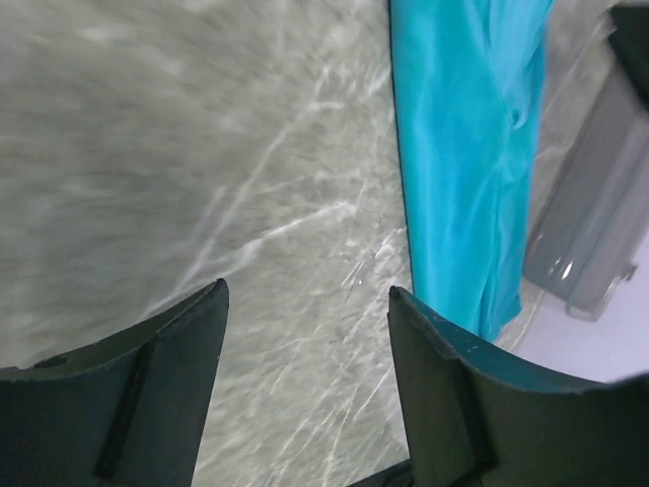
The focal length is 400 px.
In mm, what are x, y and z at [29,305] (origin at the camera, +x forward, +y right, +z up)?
(175, -131, -27)

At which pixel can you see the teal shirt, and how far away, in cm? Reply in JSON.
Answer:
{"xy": [467, 153], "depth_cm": 34.5}

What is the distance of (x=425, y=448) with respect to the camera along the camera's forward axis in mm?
96

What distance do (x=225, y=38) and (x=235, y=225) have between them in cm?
9.8

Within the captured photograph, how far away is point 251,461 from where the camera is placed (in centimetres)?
32.9

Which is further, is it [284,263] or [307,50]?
[284,263]

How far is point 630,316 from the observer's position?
27.69 inches

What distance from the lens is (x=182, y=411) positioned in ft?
0.338

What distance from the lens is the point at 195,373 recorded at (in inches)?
4.42

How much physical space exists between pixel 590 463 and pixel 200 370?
0.330ft

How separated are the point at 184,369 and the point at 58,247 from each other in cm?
11.2

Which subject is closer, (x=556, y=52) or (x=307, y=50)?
(x=307, y=50)

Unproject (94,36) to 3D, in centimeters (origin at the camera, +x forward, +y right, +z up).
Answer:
(15.5, -9.0, 8.3)

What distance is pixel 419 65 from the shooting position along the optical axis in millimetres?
265

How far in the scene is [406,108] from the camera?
0.921 feet

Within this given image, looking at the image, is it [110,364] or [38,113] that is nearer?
[110,364]

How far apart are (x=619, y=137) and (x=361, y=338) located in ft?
2.104

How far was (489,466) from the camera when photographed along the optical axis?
65mm
